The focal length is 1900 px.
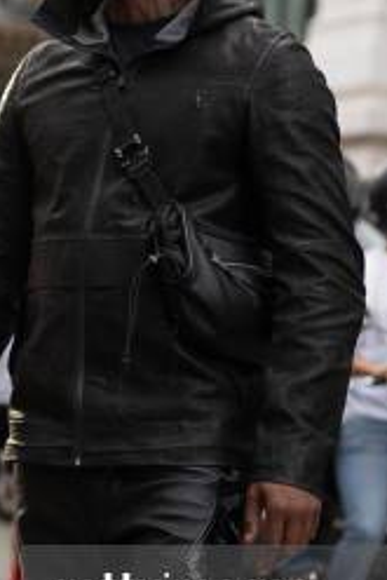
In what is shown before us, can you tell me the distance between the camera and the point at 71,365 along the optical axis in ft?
9.92

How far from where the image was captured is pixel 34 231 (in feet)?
10.4

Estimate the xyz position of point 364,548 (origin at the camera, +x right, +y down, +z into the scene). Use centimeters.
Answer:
(56, 84, 622)

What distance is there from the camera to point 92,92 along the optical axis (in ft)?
10.1

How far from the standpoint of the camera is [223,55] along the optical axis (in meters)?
3.05

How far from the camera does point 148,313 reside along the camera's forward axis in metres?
2.99

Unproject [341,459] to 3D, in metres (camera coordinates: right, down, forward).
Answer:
(0.50, 0.57, 6.41)

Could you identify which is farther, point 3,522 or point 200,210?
point 3,522

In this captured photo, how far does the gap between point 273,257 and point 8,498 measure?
26.1 feet

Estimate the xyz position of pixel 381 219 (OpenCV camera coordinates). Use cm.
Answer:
(63, -24, 644)

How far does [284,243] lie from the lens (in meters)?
3.00

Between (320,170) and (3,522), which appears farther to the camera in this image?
(3,522)

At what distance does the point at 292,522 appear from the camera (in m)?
2.92

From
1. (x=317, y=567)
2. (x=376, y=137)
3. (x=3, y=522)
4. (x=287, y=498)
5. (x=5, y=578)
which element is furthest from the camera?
(x=376, y=137)

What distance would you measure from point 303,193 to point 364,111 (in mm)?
18865

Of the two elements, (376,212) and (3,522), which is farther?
(3,522)

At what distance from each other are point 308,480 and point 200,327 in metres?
0.29

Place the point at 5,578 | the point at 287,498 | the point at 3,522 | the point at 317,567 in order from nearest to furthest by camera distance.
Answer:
the point at 287,498 < the point at 317,567 < the point at 5,578 < the point at 3,522

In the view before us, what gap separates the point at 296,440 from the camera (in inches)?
115

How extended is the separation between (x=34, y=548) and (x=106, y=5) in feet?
2.95

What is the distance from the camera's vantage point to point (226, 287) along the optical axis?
9.84ft

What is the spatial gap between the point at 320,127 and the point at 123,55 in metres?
0.34

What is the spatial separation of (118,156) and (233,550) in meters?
0.65
